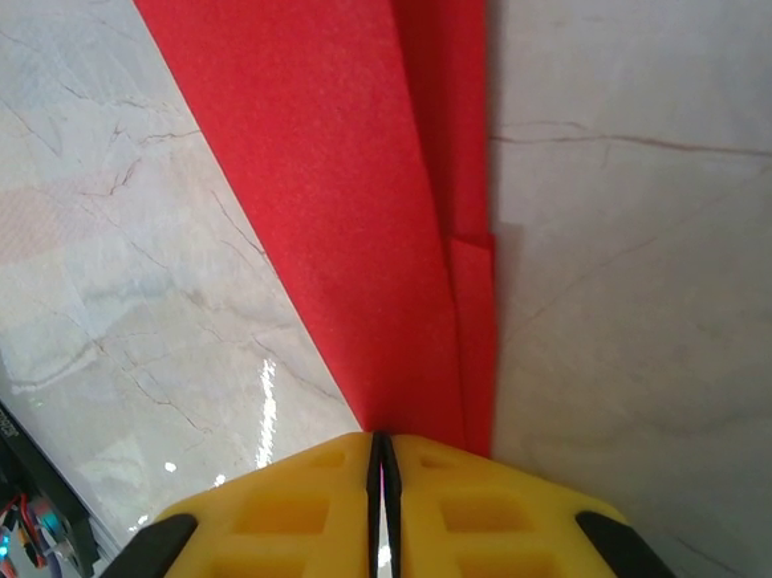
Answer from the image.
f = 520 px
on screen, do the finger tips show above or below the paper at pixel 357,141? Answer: below
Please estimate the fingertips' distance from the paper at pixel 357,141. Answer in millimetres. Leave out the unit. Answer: 57
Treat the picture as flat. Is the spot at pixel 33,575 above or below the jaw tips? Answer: below
